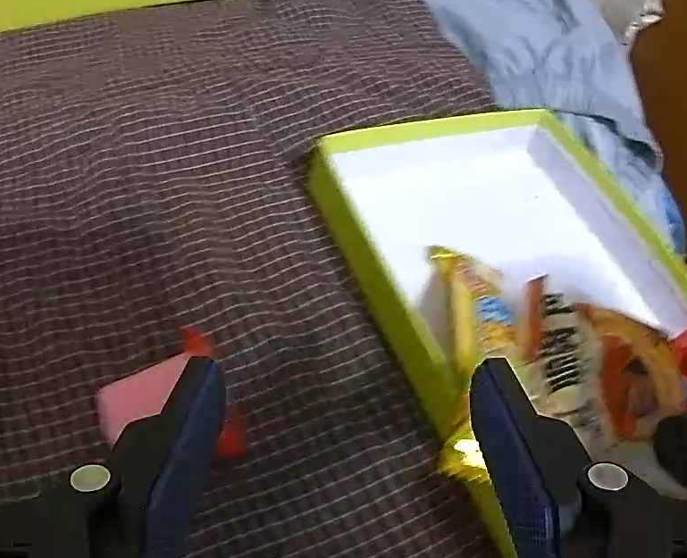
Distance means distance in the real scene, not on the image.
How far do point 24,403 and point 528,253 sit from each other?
9.55 inches

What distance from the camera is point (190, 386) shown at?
102 mm

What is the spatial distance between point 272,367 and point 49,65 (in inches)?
9.74

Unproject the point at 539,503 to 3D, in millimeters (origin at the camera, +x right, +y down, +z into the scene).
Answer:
(30, 36, 77)

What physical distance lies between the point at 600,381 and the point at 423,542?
8.5cm

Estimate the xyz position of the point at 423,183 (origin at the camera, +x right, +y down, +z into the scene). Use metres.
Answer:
(0.041, -0.049, 0.281)

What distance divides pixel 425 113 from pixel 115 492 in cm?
29.4

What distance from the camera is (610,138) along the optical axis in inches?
20.97

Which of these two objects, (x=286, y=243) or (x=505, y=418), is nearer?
(x=505, y=418)

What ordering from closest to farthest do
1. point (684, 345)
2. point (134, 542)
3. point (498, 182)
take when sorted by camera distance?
point (134, 542) < point (684, 345) < point (498, 182)

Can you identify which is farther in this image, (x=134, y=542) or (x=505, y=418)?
(x=505, y=418)

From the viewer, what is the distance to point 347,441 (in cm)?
20.1

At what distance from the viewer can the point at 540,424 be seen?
0.092 m

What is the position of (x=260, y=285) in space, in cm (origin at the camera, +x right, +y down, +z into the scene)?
(-3.6, 0.3, 23.5)

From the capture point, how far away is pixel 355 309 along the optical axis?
23.4 centimetres

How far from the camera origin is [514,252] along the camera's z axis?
0.269 m

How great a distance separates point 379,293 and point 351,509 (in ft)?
0.282

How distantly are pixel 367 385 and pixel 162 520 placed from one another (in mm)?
145

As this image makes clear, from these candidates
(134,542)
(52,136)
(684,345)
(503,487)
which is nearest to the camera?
(134,542)

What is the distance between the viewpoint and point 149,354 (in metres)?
0.206

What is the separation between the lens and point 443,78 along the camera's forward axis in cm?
34.7

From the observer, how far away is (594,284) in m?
0.269

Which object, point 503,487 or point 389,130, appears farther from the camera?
point 389,130
